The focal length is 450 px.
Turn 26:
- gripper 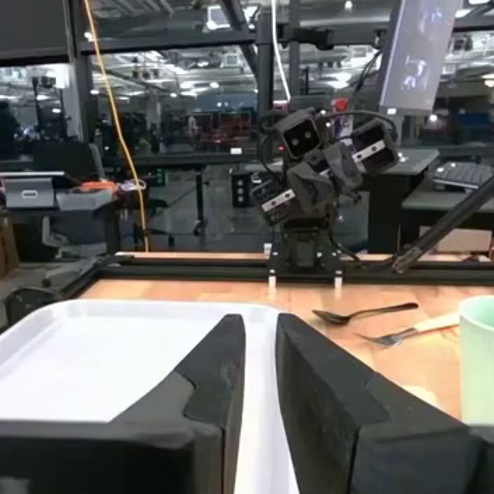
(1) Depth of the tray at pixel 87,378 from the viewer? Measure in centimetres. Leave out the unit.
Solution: 48.3
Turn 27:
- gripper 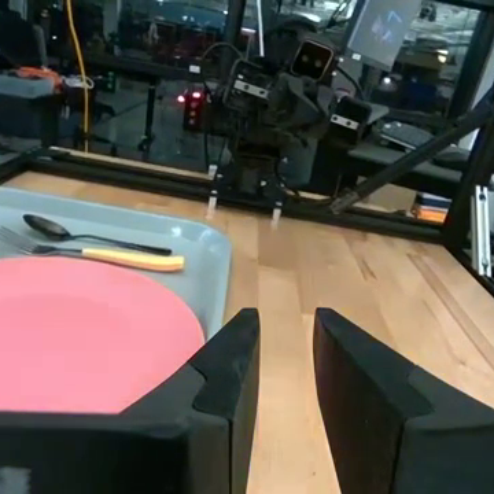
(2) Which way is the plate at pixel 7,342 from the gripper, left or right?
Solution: left
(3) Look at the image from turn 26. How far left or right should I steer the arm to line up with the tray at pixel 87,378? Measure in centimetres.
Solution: 14.9 left
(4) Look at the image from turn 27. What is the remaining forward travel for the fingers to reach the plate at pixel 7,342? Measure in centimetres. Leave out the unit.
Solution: 19.6
